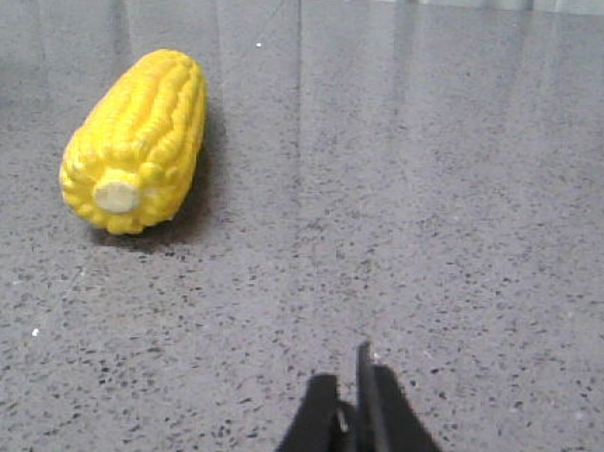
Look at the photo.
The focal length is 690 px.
how far in front of the tool tip is the corn, along the approach
Answer in cm. Roughly is fine. Close to 16 centimeters.
Determine the lateral and vertical displacement of the end effector required to align it with the corn in the end effector's frame. Answer in cm. Roughly is fine. 9 centimeters to the left and 0 centimeters up, then it's aligned.
